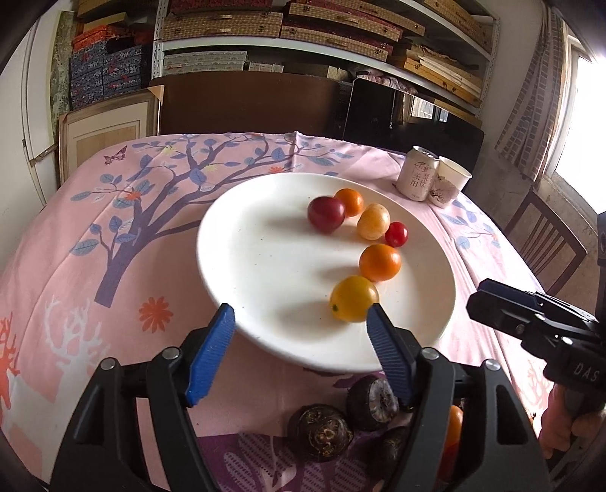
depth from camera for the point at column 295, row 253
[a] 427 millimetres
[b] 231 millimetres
b
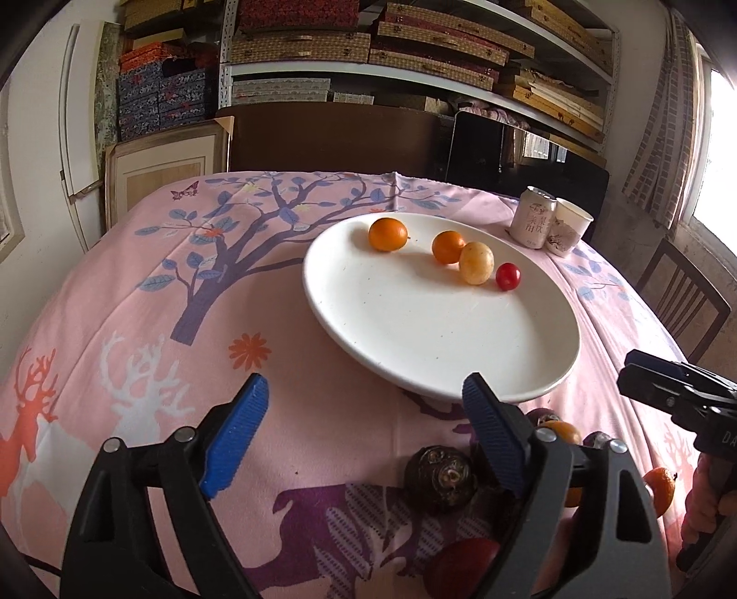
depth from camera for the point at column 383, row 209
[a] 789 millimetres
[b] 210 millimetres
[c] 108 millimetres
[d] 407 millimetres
d
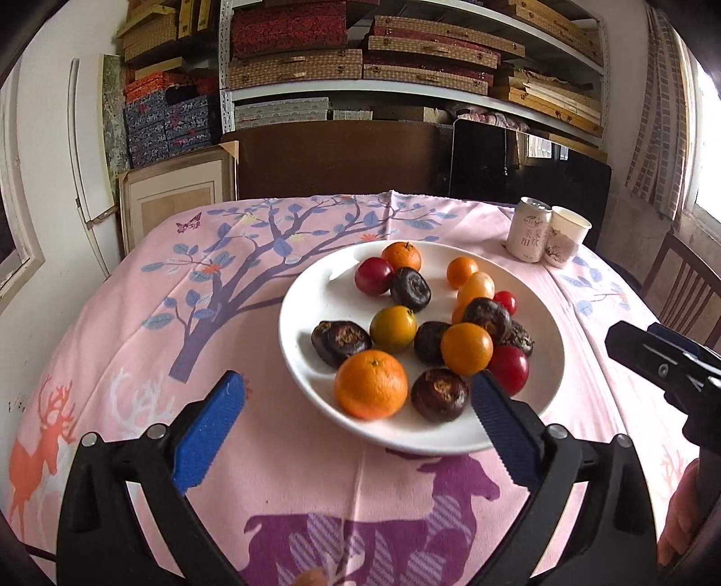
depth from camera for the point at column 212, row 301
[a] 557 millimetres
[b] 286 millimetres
b
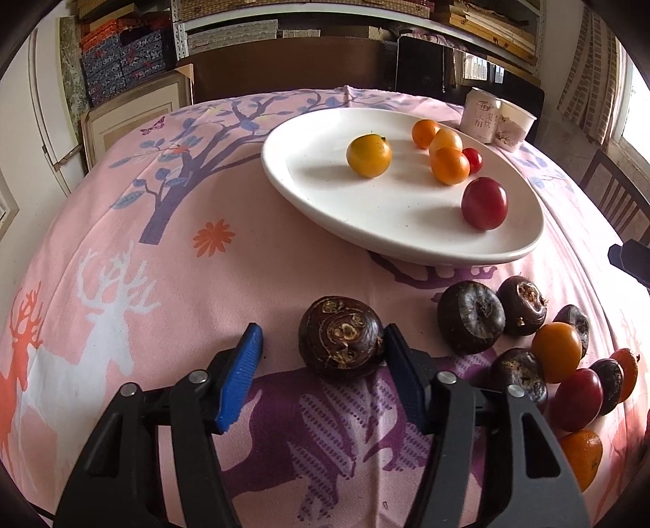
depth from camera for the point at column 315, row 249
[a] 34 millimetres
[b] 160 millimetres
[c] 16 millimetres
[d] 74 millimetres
b
